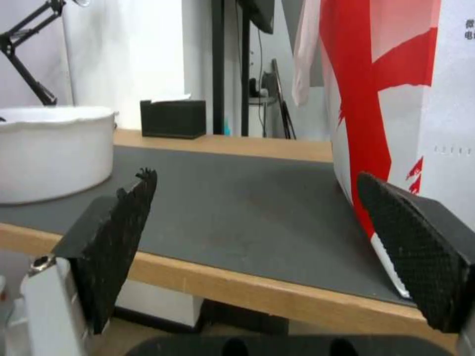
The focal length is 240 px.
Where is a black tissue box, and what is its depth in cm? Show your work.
Location: (180, 119)
Opposite edges: (141, 119), (205, 119)
Apparent size = 205 - 141 = 64 px
True size: about 22.4 cm
Distance = focal length * true size / apparent size = 240 * 22.4 / 64 = 84.0 cm
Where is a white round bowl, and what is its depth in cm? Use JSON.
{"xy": [57, 150], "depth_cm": 37.1}
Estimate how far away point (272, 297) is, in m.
0.244
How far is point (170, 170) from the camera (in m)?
0.518
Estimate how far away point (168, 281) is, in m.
0.274
